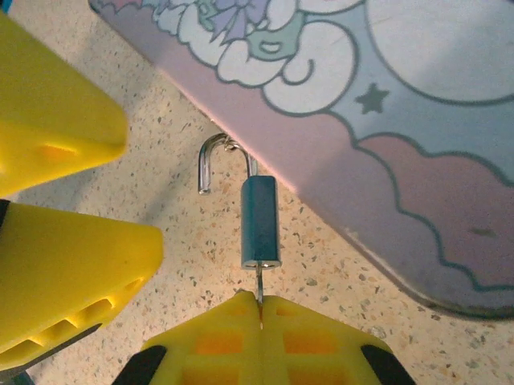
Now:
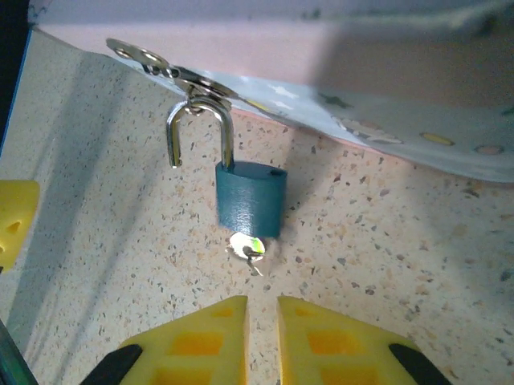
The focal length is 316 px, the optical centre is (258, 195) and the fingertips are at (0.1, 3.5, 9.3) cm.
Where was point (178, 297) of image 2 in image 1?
[214, 294]
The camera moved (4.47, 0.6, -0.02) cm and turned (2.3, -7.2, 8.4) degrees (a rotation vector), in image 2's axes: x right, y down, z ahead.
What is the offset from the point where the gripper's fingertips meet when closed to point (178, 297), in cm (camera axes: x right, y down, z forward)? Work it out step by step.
Same point in image 1: (214, 294)
Lens distortion: small
With the camera's turn undone = (214, 294) rotated by (-2.3, 7.2, -8.4) degrees = (269, 310)
Parallax in x = 269 - 178 = 91 px
Pixels from centre = 269 - 258 = 11 px
Depth = (focal length * move right - pixels from centre * move ahead) / parallax = (316 * 4.47 - 11 * (-0.02)) / 91 = (1412.52 - (-0.22)) / 91 = 1412.74 / 91 = 15.5 cm
Right of the camera = (x - centre x) * depth / focal length = (178 - 258) * 15.5 / 316 = -3.9 cm
Down from the camera = (y - centre y) * depth / focal length = (297 - 195) * 15.5 / 316 = 5.0 cm
From the fingertips = (right, down, depth) - fingertips = (-3.9, 5.0, 15.5) - (0.1, 3.5, 9.3) = (-4.0, 1.5, 6.2) cm
If I closed now, would that point be between the fingertips? no
